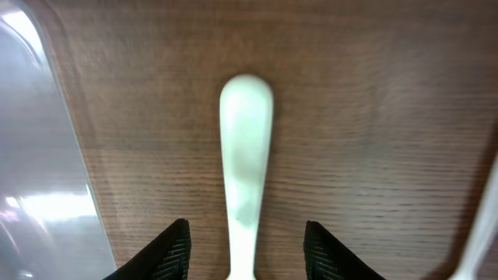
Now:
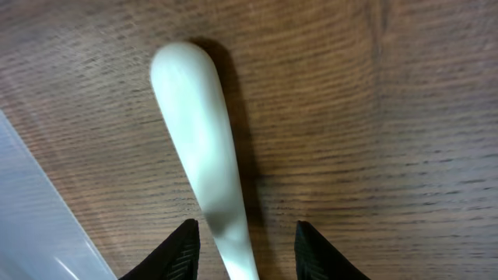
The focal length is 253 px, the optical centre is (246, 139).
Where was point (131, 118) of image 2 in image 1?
[183, 119]
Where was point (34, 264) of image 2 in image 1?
[14, 237]
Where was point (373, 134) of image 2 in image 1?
[358, 165]
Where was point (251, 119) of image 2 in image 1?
[281, 140]
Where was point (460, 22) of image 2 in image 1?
[419, 110]
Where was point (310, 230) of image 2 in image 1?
on the gripper
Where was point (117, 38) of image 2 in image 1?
[197, 57]
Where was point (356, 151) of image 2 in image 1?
[344, 174]
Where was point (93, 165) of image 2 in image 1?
[130, 150]
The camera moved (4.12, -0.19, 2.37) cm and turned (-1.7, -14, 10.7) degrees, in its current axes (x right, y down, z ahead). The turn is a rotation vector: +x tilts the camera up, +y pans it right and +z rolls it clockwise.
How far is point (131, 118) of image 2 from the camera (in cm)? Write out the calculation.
Match in image 1: (183, 119)
Lens distortion: small
With the camera's turn undone = (183, 119) rotated by (1.7, 14, -10.7) degrees = (242, 118)
Disparity in x = 242 - 131 = 111 px
Pixels from centre = 242 - 246 = -4 px
Depth = (focal length × move right - pixels from centre × move ahead) / disparity = (253 × 4.12 - (-4) × 2.37) / 111 = (1042.36 - (-9.48)) / 111 = 1051.84 / 111 = 9.5 cm
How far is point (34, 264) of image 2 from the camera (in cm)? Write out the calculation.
Match in image 1: (14, 237)
Lens distortion: small
With the camera's turn undone = (14, 237) rotated by (1.7, 14, -10.7) degrees = (127, 244)
Disparity in x = 127 - 34 = 93 px
Pixels from centre = 127 - 246 = -119 px
Depth = (focal length × move right - pixels from centre × move ahead) / disparity = (253 × 4.12 - (-119) × 2.37) / 93 = (1042.36 - (-282.03)) / 93 = 1324.39 / 93 = 14.2 cm
